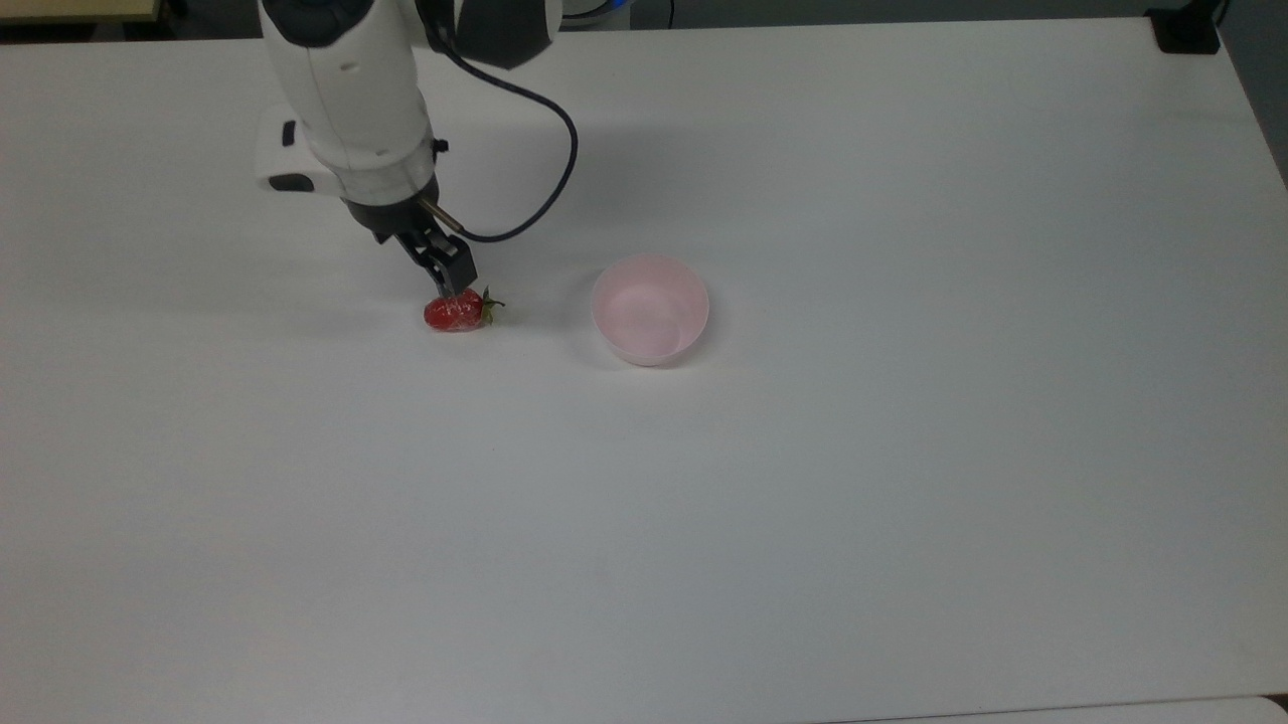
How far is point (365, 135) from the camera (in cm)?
59.3
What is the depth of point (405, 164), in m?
0.64
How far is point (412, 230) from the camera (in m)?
0.72
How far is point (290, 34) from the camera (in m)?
0.52
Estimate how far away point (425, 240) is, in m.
0.74
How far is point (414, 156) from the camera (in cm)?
63.9
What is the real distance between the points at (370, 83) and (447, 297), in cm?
29.6
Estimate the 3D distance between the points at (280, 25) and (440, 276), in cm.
29.2
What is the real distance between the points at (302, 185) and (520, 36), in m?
0.20
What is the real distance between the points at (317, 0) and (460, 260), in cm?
26.6
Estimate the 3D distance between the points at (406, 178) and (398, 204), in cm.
3.8
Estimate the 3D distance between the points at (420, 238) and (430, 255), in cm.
3.7
